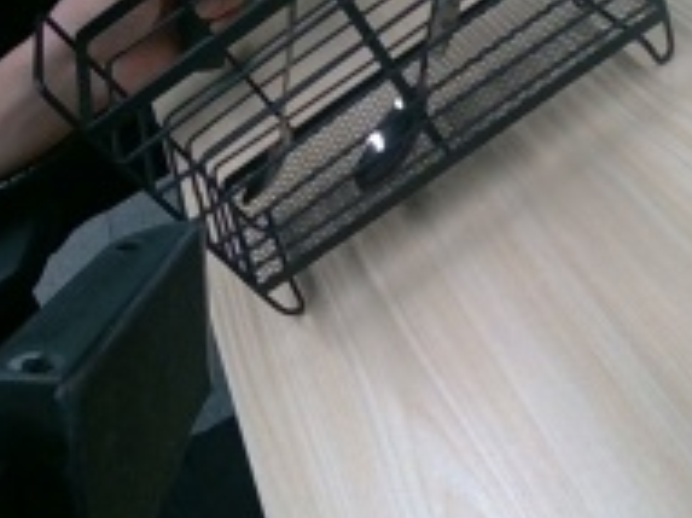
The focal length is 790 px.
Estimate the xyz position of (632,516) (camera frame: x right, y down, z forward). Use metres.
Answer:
(0.086, 0.077, 0.234)

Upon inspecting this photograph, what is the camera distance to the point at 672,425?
0.792 ft

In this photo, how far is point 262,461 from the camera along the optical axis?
1.056 ft

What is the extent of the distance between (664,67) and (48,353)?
1.014ft

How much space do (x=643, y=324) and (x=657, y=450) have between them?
45mm

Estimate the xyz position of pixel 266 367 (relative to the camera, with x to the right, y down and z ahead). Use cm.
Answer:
(-3.4, 4.7, 34.9)

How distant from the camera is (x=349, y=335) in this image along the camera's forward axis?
33.3 cm

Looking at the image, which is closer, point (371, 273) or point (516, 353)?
point (516, 353)

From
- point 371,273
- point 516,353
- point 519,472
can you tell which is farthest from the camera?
point 371,273

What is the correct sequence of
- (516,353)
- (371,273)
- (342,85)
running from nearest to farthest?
(516,353), (371,273), (342,85)

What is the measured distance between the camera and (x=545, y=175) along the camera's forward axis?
0.323m

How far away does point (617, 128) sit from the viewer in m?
0.315

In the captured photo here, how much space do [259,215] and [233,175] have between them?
0.029 metres

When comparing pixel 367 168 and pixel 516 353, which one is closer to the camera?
pixel 516 353

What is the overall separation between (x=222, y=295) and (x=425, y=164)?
131 mm

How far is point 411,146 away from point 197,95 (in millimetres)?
222

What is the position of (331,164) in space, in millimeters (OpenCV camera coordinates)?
(-6, -46, 381)

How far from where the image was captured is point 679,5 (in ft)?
1.093

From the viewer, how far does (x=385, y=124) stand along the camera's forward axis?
335 millimetres

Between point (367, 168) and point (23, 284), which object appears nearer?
point (367, 168)

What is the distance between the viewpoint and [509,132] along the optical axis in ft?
1.138

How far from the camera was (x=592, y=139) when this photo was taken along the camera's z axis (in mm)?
319

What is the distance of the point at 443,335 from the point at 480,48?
0.162 meters
